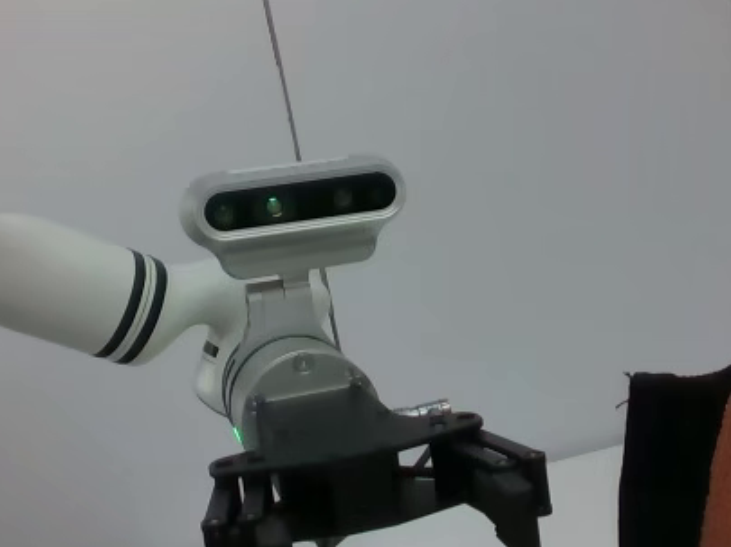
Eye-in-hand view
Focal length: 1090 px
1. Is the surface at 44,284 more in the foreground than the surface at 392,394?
Yes.
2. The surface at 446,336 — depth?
92.4 cm.
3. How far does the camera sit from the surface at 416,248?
91.3 cm.
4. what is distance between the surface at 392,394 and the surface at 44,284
46.4 cm.
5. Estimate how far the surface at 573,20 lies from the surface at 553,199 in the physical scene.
14.8 cm.
